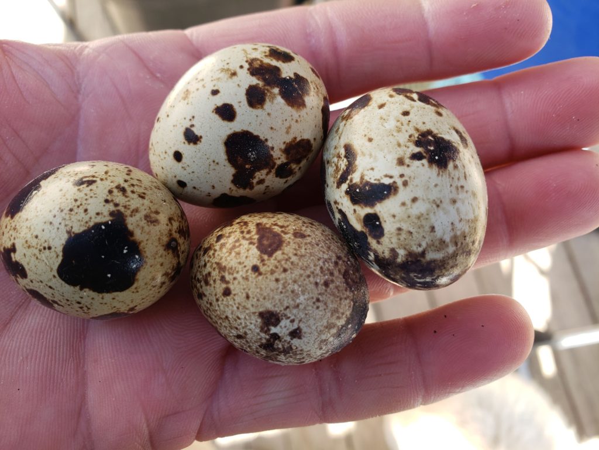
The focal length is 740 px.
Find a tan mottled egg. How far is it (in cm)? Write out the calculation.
Position in the image: (406, 188)
Edges: (369, 93), (444, 285)
Size in pixels = sqrt((444 - 369)**2 + (285 - 93)**2) = 206 px
Physical size ~ 3.3 cm
Distance = focal length * physical size / size in pixels = 740 * 3.3 / 206 = 11.9 cm
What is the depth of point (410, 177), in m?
0.116
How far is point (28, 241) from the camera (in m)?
0.118
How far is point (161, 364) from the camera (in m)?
0.132
